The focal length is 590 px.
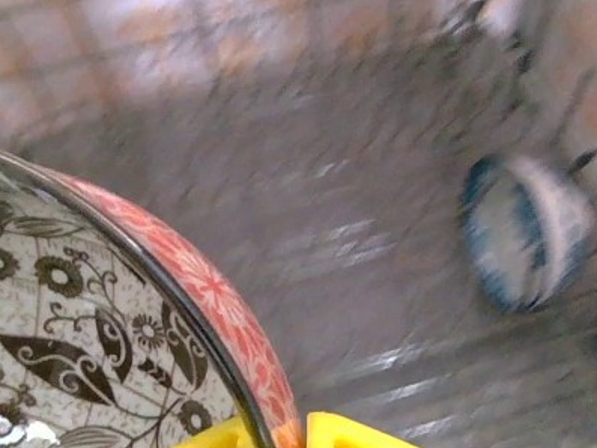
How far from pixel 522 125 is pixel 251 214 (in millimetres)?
290

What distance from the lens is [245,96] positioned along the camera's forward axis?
648 mm

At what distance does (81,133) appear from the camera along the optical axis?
63.4 centimetres

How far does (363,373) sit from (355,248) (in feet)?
0.379

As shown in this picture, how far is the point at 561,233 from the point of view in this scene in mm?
381

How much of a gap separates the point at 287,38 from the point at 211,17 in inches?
3.48

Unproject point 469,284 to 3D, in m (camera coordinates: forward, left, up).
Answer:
(0.507, -0.148, -0.053)

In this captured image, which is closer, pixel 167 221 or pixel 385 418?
pixel 385 418

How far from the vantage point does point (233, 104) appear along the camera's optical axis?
25.27 inches

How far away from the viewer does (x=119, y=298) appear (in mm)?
123

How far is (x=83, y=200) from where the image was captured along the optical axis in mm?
75

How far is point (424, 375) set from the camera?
468mm

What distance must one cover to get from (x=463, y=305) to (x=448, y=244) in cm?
6.1

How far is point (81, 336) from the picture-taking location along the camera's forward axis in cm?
13.0

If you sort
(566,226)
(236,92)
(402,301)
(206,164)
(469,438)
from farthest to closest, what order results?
(236,92), (206,164), (402,301), (469,438), (566,226)

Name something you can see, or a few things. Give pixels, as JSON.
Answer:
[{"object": "blue-white bowl", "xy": [528, 233]}]

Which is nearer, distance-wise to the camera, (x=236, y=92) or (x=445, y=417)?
(x=445, y=417)

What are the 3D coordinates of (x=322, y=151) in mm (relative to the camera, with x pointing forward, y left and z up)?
(598, -24, 74)
